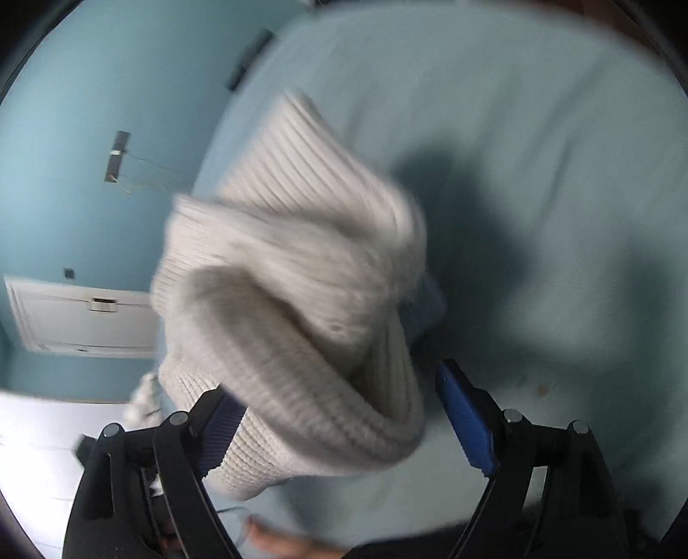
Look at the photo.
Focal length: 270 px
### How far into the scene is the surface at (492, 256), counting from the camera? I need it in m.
0.167 meters.

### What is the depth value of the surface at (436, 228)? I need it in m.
0.199 meters.

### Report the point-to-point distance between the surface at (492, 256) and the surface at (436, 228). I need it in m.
0.052 meters.

